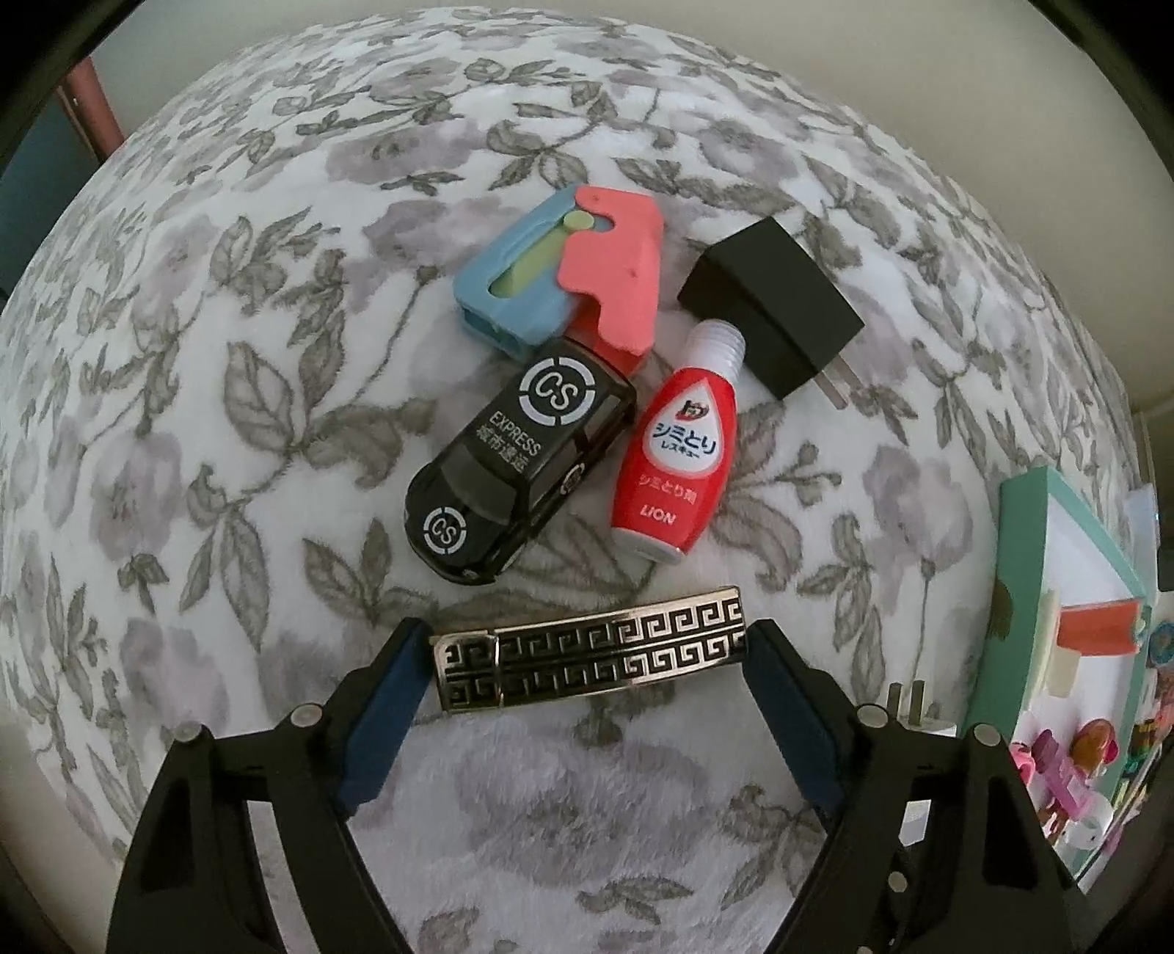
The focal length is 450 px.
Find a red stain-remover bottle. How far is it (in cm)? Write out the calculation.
Location: (674, 472)
Endpoints: (638, 424), (732, 455)
Apparent size = sqrt((732 - 638)^2 + (455 - 424)^2) = 99 px
Actual size: about 2.6 cm
Distance from the camera = focal length * actual size / apparent size = 450 * 2.6 / 99 = 11.8 cm
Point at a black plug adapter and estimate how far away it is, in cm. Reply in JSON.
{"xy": [756, 279], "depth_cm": 11.4}
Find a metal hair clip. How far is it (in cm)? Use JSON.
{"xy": [679, 637], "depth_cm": 10.7}
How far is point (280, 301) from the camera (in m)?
0.13
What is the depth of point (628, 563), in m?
0.12
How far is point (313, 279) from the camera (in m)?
0.13
